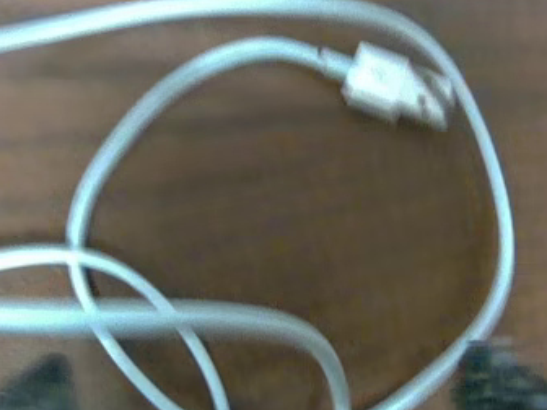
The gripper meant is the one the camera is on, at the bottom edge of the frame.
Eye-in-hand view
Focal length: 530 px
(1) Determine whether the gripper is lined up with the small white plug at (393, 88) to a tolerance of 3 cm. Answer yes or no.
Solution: No
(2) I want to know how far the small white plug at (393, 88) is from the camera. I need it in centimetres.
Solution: 13.7 cm
